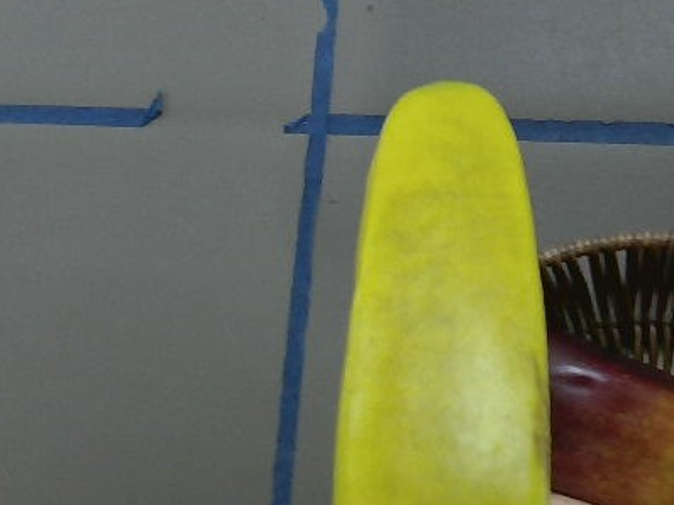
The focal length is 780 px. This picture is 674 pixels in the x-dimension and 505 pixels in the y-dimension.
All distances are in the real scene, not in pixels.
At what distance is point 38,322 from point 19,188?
7.3cm

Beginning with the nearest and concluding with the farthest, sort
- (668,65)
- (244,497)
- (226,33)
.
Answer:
(668,65)
(244,497)
(226,33)

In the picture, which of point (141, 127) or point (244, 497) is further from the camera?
point (141, 127)

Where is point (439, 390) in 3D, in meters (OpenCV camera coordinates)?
(0.017, 0.022, 0.125)

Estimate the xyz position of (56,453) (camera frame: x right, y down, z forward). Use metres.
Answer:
(-0.145, 0.104, 0.403)

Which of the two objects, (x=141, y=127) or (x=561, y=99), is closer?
(x=561, y=99)

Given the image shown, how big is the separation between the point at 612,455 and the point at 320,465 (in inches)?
5.60

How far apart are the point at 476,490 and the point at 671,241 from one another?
0.697ft

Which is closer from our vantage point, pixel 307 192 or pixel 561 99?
pixel 561 99

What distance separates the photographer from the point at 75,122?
42.3 cm

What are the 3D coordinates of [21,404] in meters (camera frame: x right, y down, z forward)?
(-0.166, 0.080, 0.412)

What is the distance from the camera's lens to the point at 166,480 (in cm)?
38.6

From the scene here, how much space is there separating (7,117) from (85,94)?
4.8 centimetres

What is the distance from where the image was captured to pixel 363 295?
5.63 inches

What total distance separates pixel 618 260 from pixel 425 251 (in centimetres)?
19.8

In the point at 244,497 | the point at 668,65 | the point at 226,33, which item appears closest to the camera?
the point at 668,65

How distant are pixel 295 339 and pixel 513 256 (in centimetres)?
24.8

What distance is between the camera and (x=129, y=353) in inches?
15.73

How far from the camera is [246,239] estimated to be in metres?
0.391

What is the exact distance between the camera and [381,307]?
0.137m

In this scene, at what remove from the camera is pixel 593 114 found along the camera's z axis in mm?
356

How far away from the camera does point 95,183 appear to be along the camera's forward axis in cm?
41.5

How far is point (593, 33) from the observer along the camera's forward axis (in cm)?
36.0
